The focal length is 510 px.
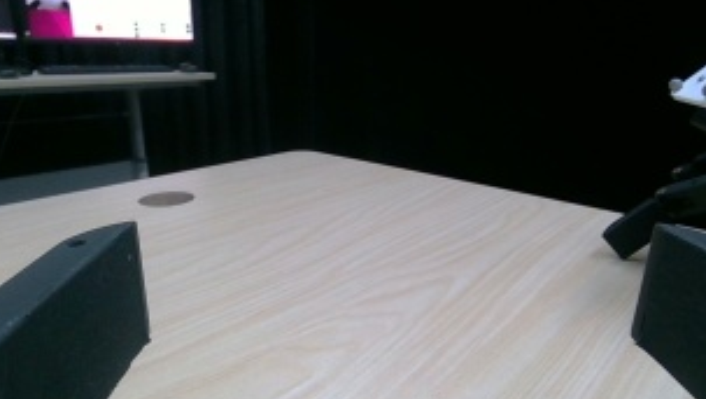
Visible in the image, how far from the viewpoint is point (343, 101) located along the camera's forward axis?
1703 mm

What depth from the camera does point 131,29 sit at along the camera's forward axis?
1877 mm

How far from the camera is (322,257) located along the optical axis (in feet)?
1.121

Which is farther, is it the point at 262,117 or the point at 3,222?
the point at 262,117

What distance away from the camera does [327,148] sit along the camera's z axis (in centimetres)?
170.0

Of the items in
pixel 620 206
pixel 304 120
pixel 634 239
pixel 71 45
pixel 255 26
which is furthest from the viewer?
pixel 255 26

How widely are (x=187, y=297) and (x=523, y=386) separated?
181mm

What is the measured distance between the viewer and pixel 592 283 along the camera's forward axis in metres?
0.312

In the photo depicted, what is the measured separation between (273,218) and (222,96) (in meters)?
2.262

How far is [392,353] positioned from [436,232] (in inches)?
6.73

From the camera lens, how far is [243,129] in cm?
265.8

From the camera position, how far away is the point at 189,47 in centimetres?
218.6

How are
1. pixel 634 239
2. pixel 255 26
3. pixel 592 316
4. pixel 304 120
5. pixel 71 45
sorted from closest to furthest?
pixel 592 316
pixel 634 239
pixel 304 120
pixel 71 45
pixel 255 26

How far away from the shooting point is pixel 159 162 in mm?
2377

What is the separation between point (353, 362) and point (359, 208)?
0.746 ft

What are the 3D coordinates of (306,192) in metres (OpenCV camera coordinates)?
(-0.045, -0.007, 0.490)

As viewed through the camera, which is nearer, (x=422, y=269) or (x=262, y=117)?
(x=422, y=269)

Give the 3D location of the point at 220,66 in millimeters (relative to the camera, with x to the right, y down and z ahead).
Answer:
(-656, -656, 2484)

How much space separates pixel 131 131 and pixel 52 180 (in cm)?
34.3

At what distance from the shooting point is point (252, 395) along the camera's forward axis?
0.205 m

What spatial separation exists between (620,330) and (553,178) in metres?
1.082

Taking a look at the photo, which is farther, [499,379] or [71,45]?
[71,45]

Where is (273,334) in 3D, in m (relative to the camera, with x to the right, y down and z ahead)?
(-0.039, 0.067, 0.248)
